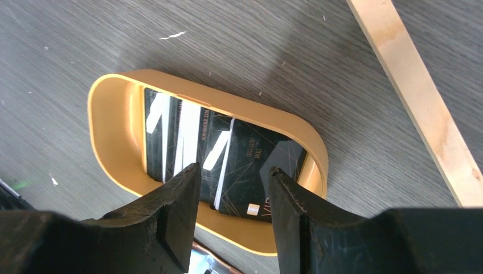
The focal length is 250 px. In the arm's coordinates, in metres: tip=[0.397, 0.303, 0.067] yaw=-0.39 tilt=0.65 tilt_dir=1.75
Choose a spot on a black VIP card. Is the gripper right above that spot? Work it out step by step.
Black VIP card: at (262, 149)
Going straight down, the gripper lands at: (249, 152)
Error right in the image ≈ 0.009 m
Error up in the image ≈ 0.002 m
Image right, in the arm's axes = (cos(yaw), sin(yaw)) = (cos(-0.39), sin(-0.39)) = (0.925, -0.380)
Image up, in the arm's axes = (-sin(yaw), cos(yaw)) = (0.380, 0.925)
Move = error right × image right + error up × image up = 0.009 × (0.925, -0.380) + 0.002 × (0.380, 0.925) = (0.009, -0.002) m
Target = tip + move = (0.397, 0.303) + (0.009, -0.002) = (0.406, 0.301) m
Distance to move = √(0.009² + (-0.002)²) = 0.009 m
Lined up (within 0.02 m)? 0.009 < 0.02, so yes
